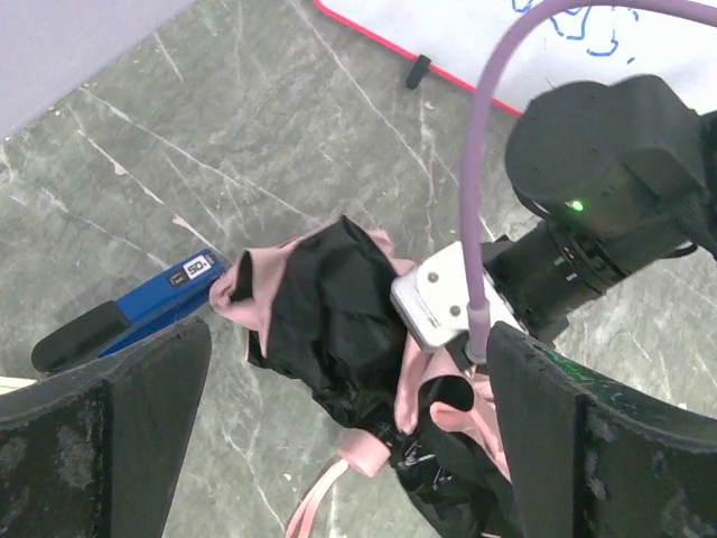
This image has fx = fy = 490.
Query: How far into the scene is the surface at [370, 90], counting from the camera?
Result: It's about 0.501 meters away.
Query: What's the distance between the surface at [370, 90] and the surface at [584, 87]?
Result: I get 0.317 meters.
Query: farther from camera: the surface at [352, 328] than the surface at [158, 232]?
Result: no
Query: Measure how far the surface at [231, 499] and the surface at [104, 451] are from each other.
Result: It's about 0.322 meters.
